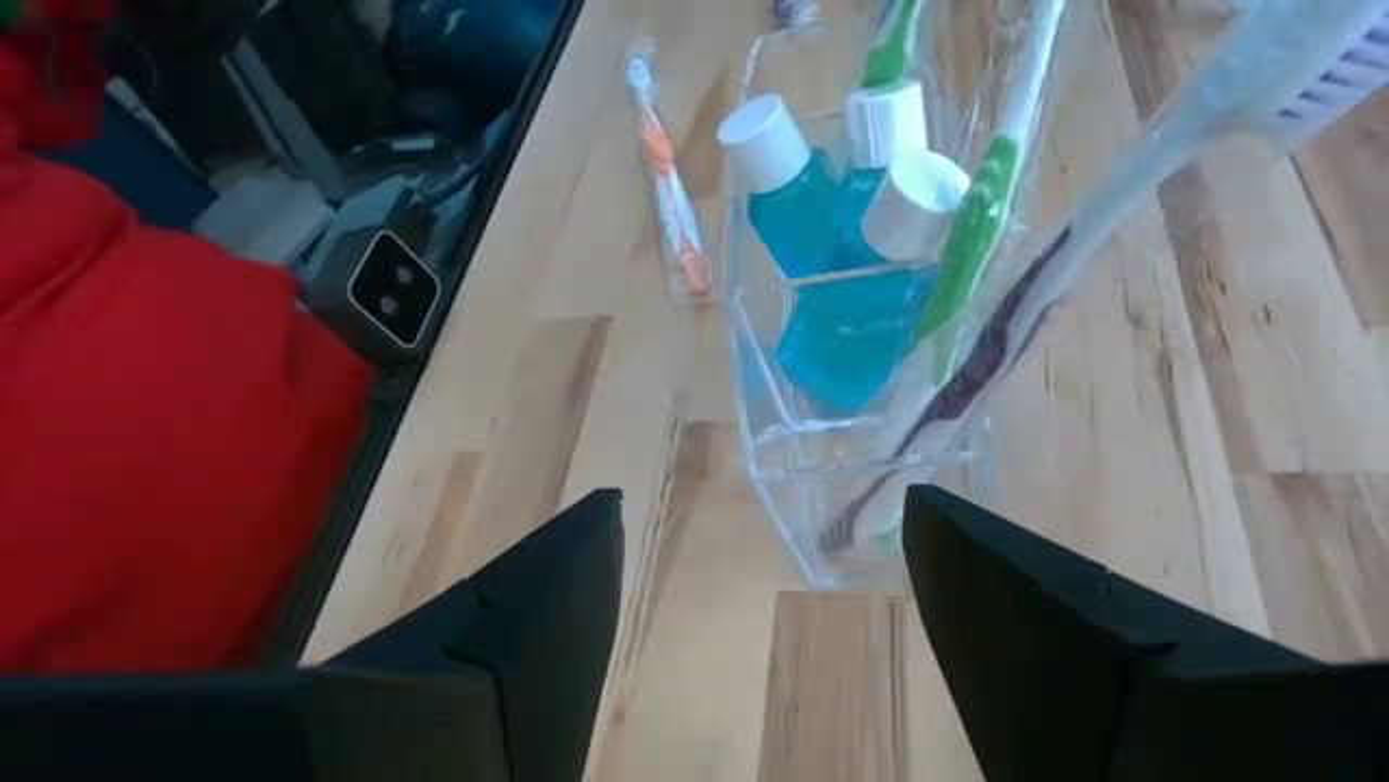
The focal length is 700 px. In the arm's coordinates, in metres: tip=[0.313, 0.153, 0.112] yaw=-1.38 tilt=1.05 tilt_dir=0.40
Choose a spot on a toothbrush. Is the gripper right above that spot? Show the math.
Toothbrush: pixel (1298, 64)
Where the gripper would land: (885, 698)
Error right in the image ≈ 0.078 m
Error up in the image ≈ 0.033 m
Image right, in the arm's axes = (cos(yaw), sin(yaw)) = (cos(-1.38), sin(-1.38)) = (0.190, -0.982)
Image up, in the arm's axes = (-sin(yaw), cos(yaw)) = (0.982, 0.190)
Move = error right × image right + error up × image up = 0.078 × (0.190, -0.982) + 0.033 × (0.982, 0.190) = (0.047, -0.070) m
Target = tip + move = (0.313, 0.153) + (0.047, -0.070) = (0.360, 0.083) m
Distance to move = √(0.047² + (-0.070)²) = 0.084 m
Lined up (within 0.02 m)? 0.084 ≥ 0.02, so no
